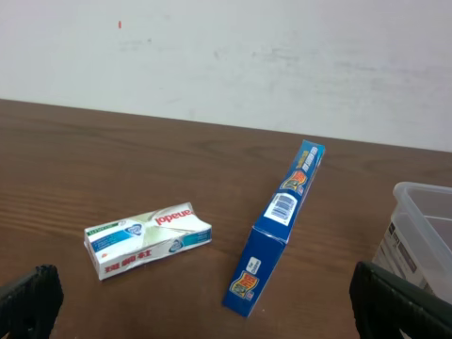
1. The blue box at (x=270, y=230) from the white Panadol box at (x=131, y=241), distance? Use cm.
It comes to 13.7 centimetres.
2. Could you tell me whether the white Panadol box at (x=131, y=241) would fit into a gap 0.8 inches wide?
no
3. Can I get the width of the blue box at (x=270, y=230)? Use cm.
That'd be about 2.4 centimetres.
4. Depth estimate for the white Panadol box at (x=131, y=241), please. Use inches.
About 11.2 inches.
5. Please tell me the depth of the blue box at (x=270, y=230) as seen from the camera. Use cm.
It's roughly 21.1 centimetres from the lens.
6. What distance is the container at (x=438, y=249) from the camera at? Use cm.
21.8 centimetres.
